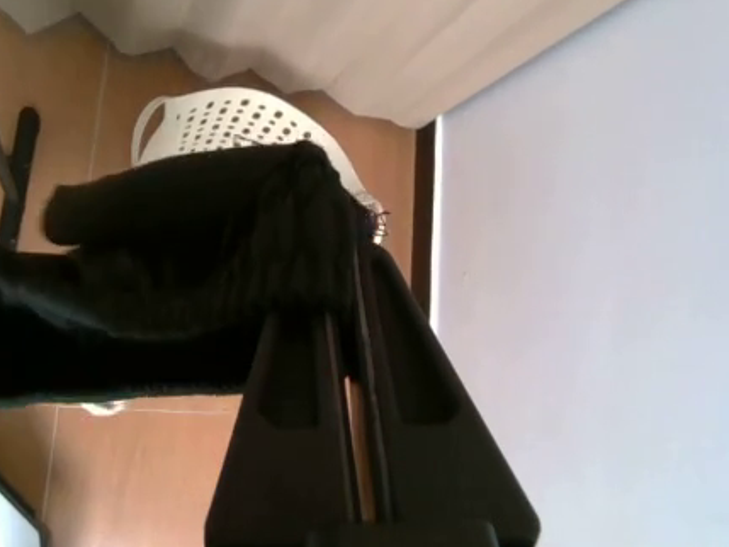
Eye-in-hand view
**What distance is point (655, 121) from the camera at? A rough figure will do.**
approximately 38in

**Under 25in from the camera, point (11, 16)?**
nope

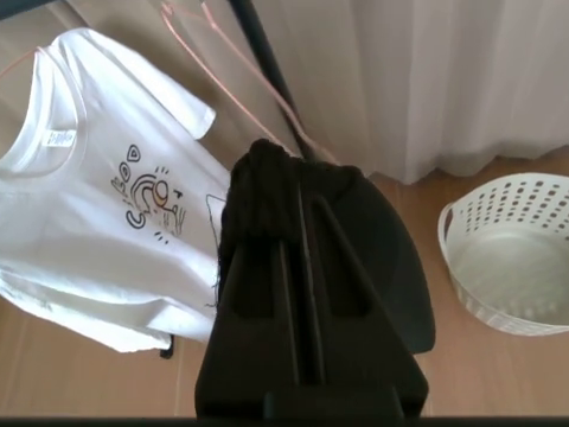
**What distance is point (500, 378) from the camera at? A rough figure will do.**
approximately 44in

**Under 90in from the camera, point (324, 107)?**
yep

